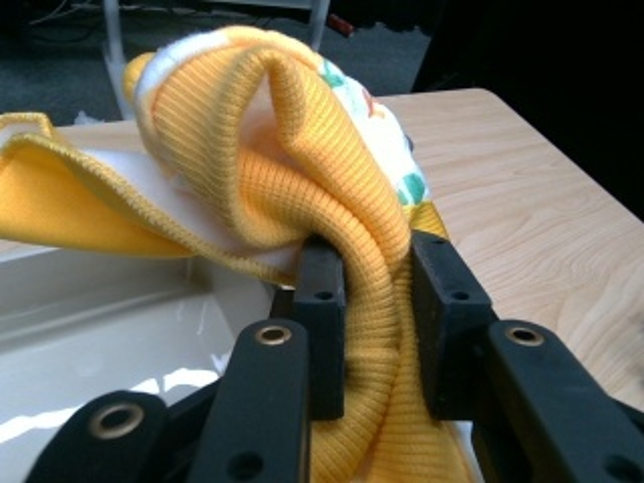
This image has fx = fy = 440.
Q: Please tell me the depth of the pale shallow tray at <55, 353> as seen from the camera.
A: 26.5 cm.
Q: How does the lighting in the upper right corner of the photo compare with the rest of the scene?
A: The upper right corner is very dark, whereas much of the rest of the scene is well lit.
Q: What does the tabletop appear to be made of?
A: The tabletop appears to be made of pale wood or a wood-effect laminate.
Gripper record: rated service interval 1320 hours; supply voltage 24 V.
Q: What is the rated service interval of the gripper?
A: 1320 hours
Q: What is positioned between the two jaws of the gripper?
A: A bunched yellow cloth is held between the two jaws.
